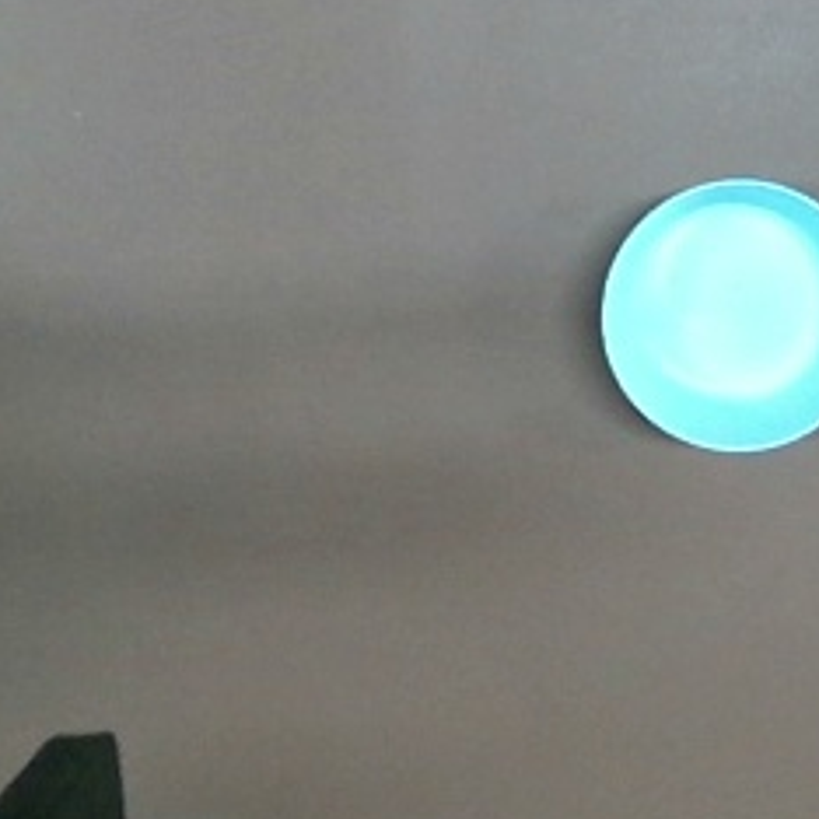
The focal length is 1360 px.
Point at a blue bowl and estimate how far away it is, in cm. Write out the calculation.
Pixel: (736, 320)
Opposite edges: (738, 180), (738, 453)
Apparent size = 453 - 180 = 273 px
Actual size: about 12.4 cm
Distance = focal length * actual size / apparent size = 1360 * 12.4 / 273 = 61.8 cm
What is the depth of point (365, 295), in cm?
63.9
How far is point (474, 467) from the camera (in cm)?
64.8
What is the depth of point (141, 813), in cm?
66.9
